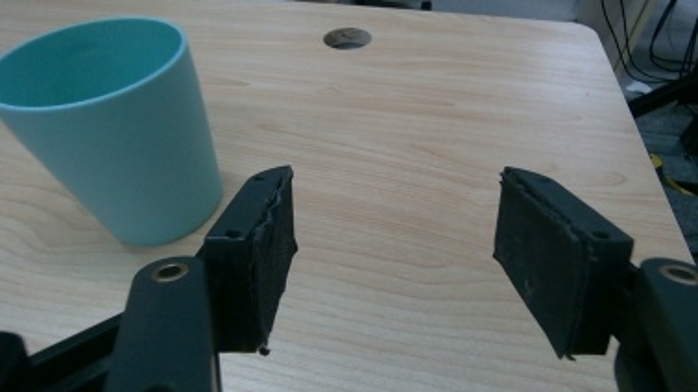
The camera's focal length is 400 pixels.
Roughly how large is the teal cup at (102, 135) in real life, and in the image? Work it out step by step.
Real size ≈ 12.1 cm
Opposite edges: (71, 25), (133, 242)
Size in the image = √((133 - 71)² + (242 - 25)²) = 226 px
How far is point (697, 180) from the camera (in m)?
1.208
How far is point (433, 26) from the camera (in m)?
0.429
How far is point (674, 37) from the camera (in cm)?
172.6
